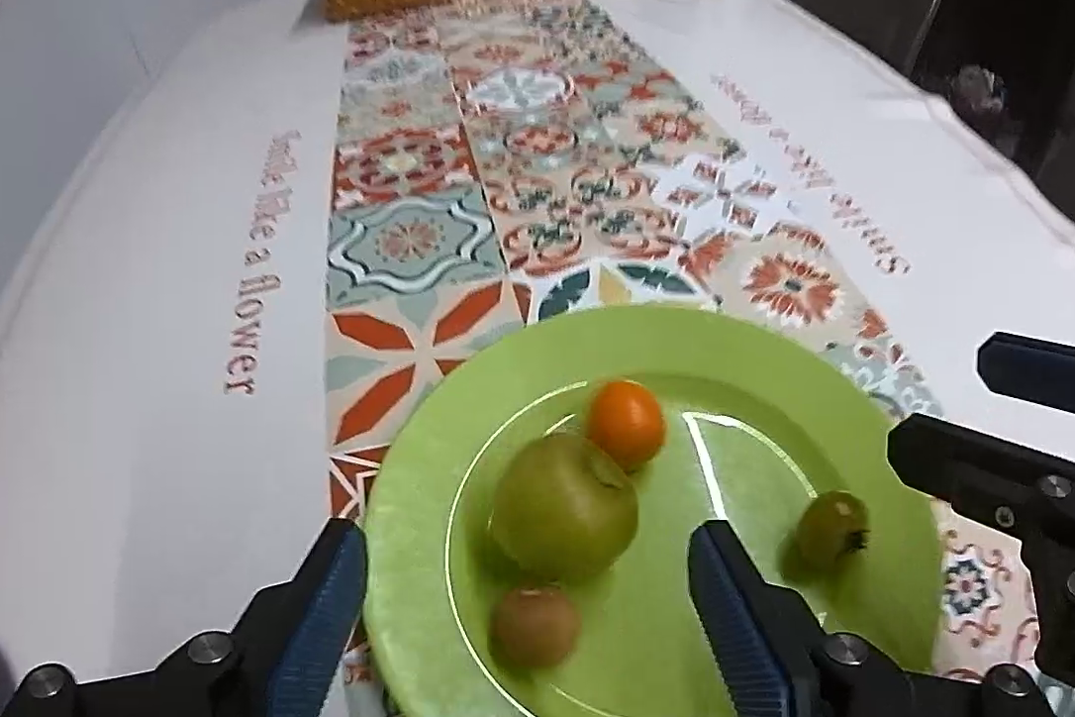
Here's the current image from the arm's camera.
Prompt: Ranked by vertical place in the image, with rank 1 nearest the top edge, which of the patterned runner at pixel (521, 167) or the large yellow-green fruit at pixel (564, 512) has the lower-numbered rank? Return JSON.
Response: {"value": "the patterned runner"}

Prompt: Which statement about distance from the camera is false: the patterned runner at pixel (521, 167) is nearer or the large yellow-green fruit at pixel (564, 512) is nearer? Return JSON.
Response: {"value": "the patterned runner is nearer"}

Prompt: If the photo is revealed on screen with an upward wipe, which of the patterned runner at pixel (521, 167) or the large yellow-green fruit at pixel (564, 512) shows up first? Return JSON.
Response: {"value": "the large yellow-green fruit"}

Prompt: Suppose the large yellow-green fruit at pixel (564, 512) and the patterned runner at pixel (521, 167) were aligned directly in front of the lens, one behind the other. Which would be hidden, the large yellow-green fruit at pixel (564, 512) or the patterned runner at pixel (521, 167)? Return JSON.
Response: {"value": "the patterned runner"}

